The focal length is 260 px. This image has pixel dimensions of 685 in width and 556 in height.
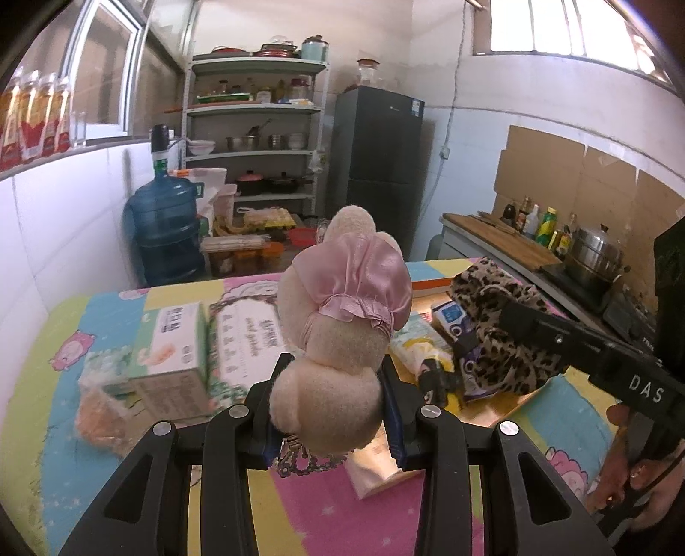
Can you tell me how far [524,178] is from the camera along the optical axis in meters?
1.16

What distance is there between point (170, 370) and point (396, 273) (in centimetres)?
16.9

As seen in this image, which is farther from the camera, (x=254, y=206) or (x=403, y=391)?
(x=254, y=206)

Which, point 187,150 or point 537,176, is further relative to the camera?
point 187,150

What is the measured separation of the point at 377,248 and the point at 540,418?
28.6cm

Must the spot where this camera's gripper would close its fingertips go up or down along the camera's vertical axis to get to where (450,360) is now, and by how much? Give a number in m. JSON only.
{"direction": "down", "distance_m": 0.031}

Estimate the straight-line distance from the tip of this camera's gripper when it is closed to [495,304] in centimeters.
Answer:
9.5

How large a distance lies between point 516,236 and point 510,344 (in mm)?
1315

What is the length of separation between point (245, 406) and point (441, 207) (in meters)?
2.14

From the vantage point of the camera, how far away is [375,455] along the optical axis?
18.3cm

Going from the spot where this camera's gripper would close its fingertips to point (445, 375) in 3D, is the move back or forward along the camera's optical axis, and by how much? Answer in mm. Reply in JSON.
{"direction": "forward", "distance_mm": 86}

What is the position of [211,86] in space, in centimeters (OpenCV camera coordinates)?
(-96.7, -158.5, 138.2)

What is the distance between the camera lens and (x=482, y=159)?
142.5 cm

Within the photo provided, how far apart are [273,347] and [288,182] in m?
1.87

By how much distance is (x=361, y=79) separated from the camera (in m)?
1.59

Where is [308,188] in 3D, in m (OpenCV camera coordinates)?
(-0.224, -0.787, 1.883)

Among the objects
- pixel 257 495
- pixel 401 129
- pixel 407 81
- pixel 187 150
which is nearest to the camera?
pixel 257 495

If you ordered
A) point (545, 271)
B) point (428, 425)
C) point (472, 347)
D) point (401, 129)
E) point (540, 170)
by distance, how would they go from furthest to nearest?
point (401, 129)
point (540, 170)
point (545, 271)
point (472, 347)
point (428, 425)

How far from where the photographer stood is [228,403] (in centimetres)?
15.6

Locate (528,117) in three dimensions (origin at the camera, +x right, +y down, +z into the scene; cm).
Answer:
(113.9, -104.7, 99.3)

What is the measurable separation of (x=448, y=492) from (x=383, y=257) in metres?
0.08

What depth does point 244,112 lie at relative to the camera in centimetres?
155.9

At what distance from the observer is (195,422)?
0.19 meters

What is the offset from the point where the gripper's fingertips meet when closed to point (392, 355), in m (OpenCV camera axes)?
(0.059, 0.033, 0.147)

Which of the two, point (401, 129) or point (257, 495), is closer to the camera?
point (257, 495)

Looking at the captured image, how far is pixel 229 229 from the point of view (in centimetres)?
124.8

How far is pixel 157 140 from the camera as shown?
0.61 m
